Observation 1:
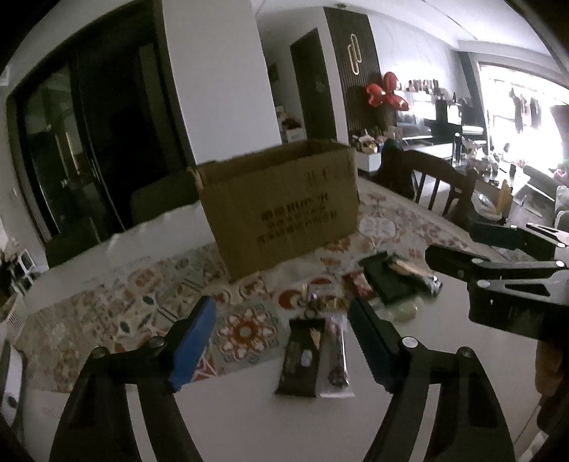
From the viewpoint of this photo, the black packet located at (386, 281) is 25.8 centimetres away.
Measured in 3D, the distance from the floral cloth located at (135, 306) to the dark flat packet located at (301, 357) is 30.0 centimetres.
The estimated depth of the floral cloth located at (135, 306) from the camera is 31.2 centimetres.
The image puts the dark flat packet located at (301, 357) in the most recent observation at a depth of 19.9 centimetres.
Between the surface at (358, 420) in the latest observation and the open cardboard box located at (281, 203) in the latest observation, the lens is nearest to the surface at (358, 420) in the latest observation.
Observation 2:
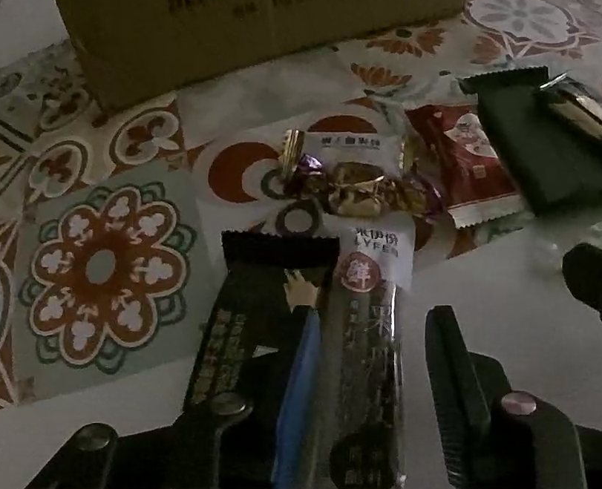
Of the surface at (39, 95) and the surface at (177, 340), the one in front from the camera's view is the surface at (177, 340).
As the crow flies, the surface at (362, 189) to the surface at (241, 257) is 4.8 centimetres.
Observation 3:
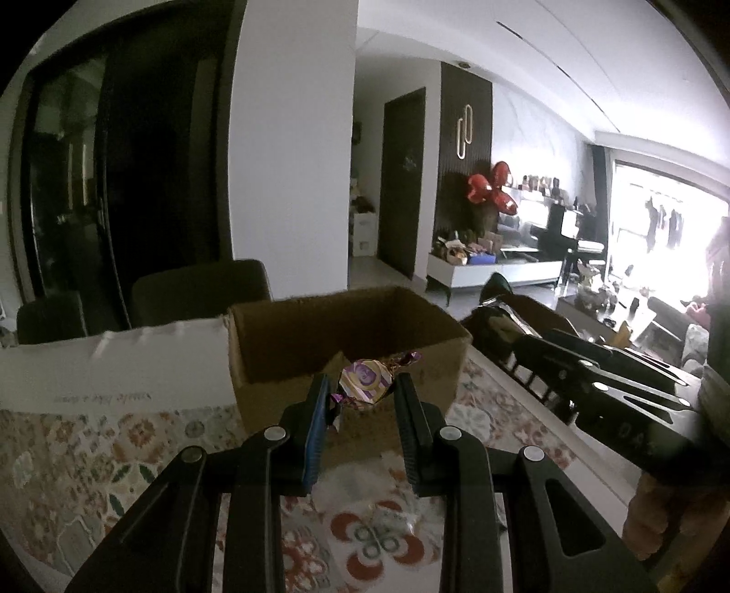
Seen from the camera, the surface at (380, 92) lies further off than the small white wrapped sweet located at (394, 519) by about 260.8 centimetres.
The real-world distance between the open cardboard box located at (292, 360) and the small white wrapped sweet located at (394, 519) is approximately 23.8 centimetres.
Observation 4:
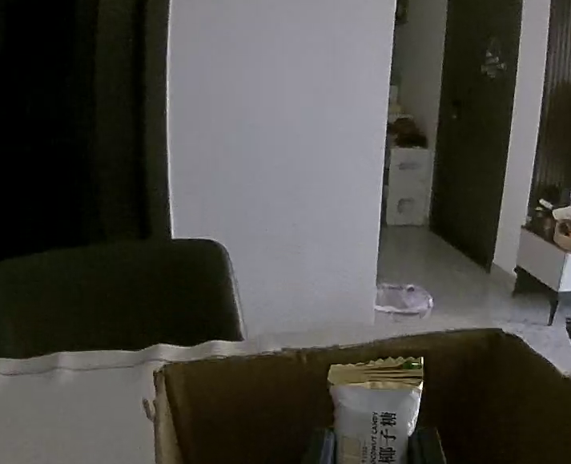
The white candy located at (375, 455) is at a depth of 11.6 centimetres.
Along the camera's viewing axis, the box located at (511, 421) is 29.5 centimetres out.
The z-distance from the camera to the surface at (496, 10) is 257.3 centimetres.
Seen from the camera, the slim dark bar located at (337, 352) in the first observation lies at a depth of 19.1 centimetres.
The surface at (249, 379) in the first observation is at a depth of 19.4 centimetres.
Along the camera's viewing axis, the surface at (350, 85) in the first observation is 198.9 centimetres out.
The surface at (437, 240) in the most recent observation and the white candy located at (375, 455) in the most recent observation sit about 339.9 centimetres from each other.
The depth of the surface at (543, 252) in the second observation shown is 15.1 centimetres.
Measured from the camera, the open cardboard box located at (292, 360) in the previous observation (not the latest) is 36.6 centimetres away.
